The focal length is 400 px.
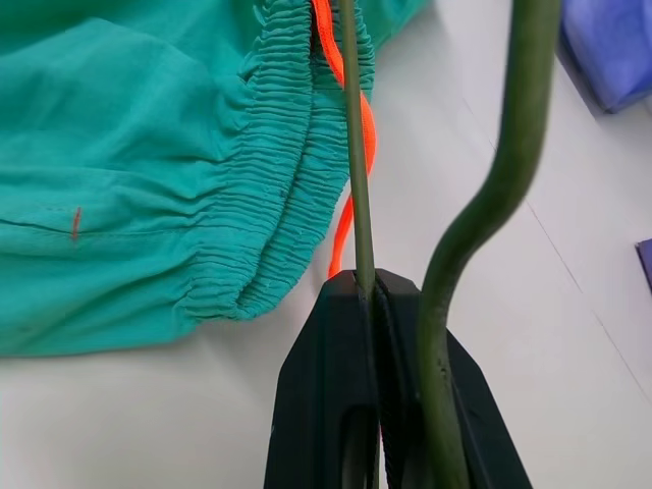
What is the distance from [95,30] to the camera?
126 mm

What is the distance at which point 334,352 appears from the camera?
63 millimetres

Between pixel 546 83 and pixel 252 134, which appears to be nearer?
pixel 546 83

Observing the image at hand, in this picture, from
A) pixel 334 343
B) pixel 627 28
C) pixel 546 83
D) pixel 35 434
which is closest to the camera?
pixel 546 83

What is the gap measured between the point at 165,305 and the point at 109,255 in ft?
0.070

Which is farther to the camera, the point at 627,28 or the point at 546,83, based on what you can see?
the point at 627,28

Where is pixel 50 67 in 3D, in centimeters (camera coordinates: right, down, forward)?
(-8.2, -5.3, 11.8)

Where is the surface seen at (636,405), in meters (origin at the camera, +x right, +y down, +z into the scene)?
(0.219, 0.114, 0.280)

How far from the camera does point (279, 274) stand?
0.126 meters

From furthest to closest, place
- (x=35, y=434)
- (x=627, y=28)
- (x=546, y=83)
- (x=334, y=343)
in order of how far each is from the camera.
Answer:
(x=627, y=28), (x=35, y=434), (x=334, y=343), (x=546, y=83)

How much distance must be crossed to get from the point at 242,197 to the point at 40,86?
68mm

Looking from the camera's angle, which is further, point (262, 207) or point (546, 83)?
point (262, 207)

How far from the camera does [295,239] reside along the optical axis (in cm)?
12.9

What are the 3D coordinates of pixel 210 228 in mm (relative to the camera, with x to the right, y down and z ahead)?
(-34, -5, 120)

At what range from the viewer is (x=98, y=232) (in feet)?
0.360

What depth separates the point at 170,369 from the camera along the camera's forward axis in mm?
122

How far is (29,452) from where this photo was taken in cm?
10.6

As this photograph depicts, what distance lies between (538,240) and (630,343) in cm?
11.6

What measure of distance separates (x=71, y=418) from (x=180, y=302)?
0.043m

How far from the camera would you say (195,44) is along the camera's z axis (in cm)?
13.9

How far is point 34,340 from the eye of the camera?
11.1cm

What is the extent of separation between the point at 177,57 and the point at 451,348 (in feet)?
0.397

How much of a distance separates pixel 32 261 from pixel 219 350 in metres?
0.058
